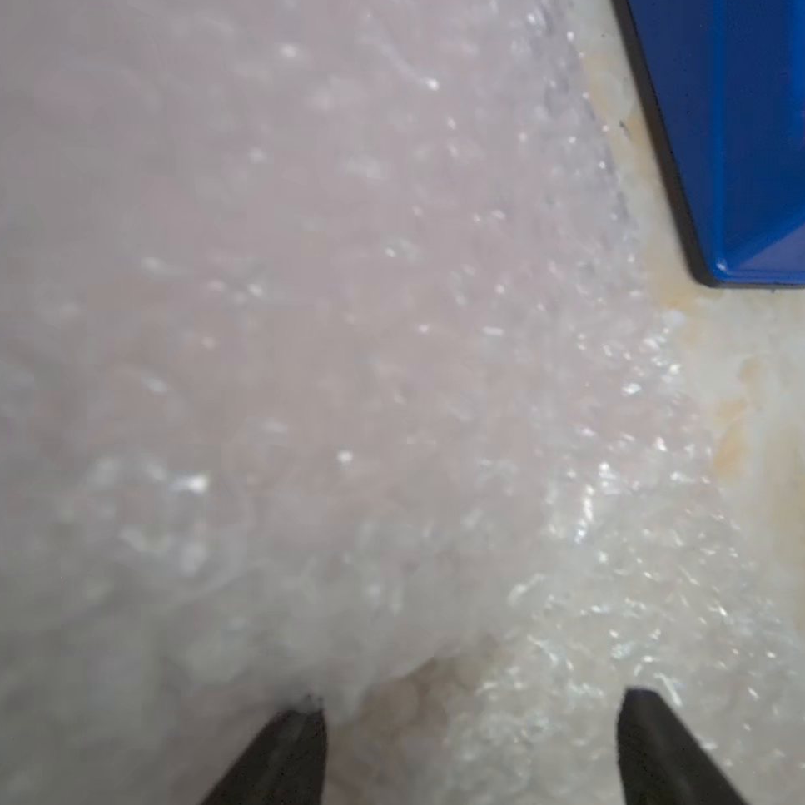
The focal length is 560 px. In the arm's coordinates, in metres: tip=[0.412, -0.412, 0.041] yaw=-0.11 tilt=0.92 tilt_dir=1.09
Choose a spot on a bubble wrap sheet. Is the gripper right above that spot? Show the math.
Bubble wrap sheet: at (174, 408)
Where the gripper would land: (419, 707)
Gap right in the picture ≈ -0.053 m
Gap up in the picture ≈ 0.051 m
Picture right, in the arm's axes = (cos(yaw), sin(yaw)) = (cos(-0.11), sin(-0.11)) = (0.994, -0.110)
Picture up, in the arm's axes = (-sin(yaw), cos(yaw)) = (0.110, 0.994)
Move = gap right × picture right + gap up × picture up = -0.053 × (0.994, -0.110) + 0.051 × (0.110, 0.994) = (-0.047, 0.057) m
Goal = tip + move = (0.412, -0.412) + (-0.047, 0.057) = (0.365, -0.355) m
Distance to move = √((-0.047)² + 0.057²) = 0.074 m
Lined up (within 0.02 m)? 0.074 ≥ 0.02, so no
